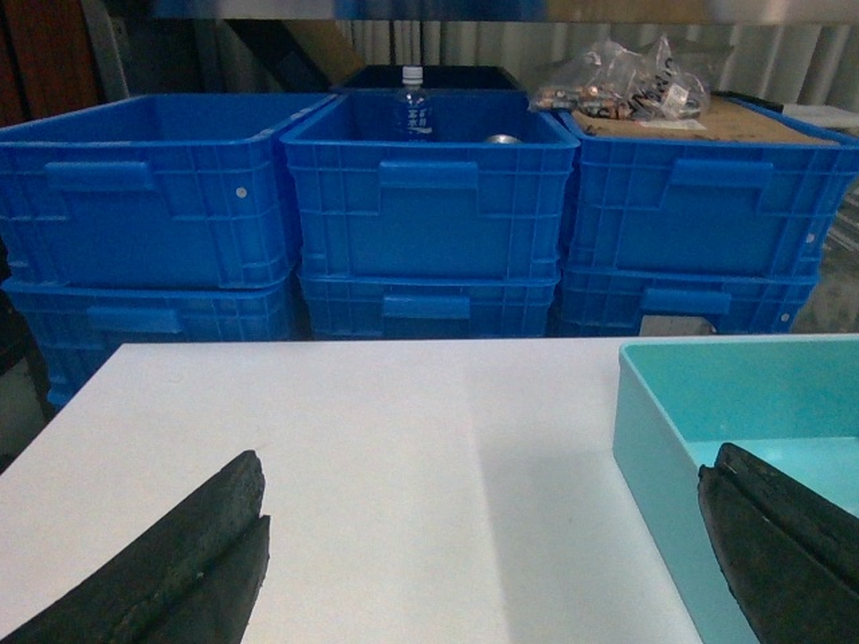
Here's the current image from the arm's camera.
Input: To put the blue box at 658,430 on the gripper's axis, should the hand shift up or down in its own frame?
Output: down
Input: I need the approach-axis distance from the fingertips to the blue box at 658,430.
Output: 19.6 cm
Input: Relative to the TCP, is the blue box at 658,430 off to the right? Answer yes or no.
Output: yes
